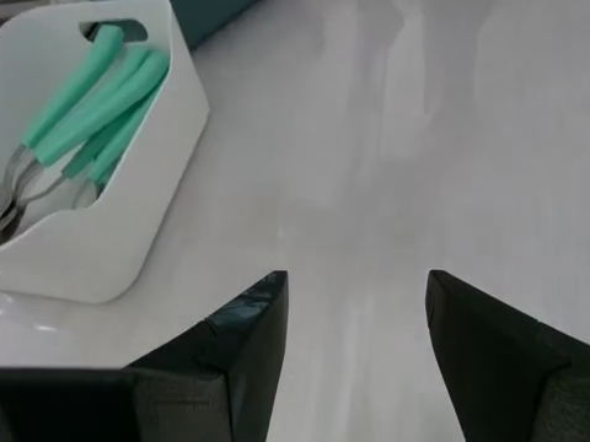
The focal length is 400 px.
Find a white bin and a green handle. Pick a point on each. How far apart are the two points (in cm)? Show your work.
White bin: at (74, 258), depth: about 20.2 cm
Green handle: at (82, 79), depth: about 27.8 cm
Offset in the image plane: about 12.7 cm
Depth offset = 27.8 - 20.2 = 7.6 cm
Distance = sqrt(offset in the image plane^2 + depth offset^2) = sqrt(12.7^2 + 7.6^2) = 14.8 cm
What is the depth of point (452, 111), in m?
0.269
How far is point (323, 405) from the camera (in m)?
0.187
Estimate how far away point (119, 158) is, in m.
0.274
